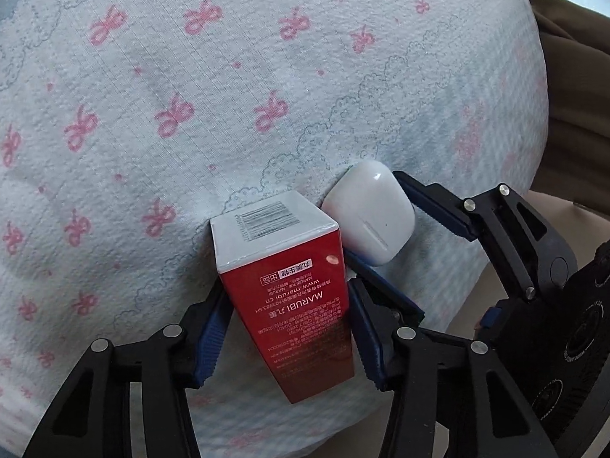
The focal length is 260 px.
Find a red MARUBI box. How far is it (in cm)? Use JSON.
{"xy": [286, 296], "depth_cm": 8.4}
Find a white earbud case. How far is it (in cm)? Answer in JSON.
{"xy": [368, 219], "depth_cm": 11.3}
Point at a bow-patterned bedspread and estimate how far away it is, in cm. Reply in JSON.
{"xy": [165, 128], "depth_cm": 7.9}
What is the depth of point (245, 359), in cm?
13.1
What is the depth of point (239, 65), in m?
0.081
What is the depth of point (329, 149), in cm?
10.8
